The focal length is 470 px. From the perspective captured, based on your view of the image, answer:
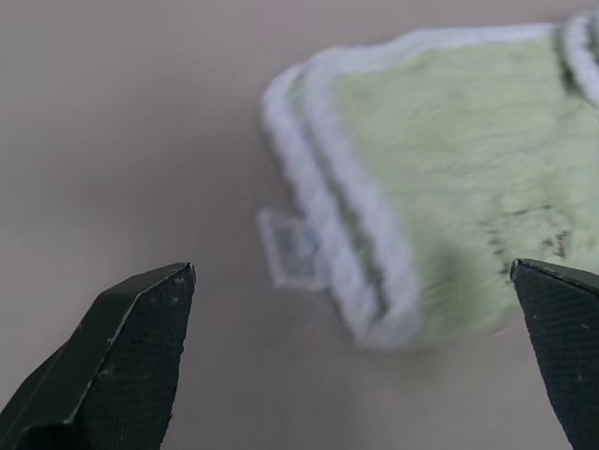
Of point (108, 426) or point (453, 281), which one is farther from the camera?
point (453, 281)

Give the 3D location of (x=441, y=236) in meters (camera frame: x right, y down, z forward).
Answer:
(0.039, 0.003, 0.129)

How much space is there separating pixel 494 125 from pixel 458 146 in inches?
0.78

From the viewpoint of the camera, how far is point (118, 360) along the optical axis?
0.065 metres

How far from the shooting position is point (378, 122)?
14.2cm

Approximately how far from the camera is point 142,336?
0.243ft

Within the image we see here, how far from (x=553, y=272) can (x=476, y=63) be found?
105 millimetres

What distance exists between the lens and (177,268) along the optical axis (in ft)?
0.315

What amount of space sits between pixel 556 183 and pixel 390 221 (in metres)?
0.065

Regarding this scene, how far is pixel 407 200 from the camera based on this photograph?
13.2cm

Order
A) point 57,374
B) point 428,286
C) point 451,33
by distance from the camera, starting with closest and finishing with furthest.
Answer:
point 57,374, point 428,286, point 451,33

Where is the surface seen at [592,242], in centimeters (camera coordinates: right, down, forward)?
(9.5, 0.6, 14.8)

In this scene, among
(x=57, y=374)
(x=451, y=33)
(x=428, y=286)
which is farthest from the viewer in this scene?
(x=451, y=33)

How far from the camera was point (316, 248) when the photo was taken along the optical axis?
13.6cm

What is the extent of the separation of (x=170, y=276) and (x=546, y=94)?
0.153m

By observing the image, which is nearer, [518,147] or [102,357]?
[102,357]

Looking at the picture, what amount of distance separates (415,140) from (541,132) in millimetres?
53

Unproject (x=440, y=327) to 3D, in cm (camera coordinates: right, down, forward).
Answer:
(3.8, 2.7, 12.4)

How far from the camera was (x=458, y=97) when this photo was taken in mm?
154

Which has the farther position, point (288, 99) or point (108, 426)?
point (288, 99)

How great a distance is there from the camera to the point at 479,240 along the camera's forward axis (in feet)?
0.432

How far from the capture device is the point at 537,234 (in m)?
0.140
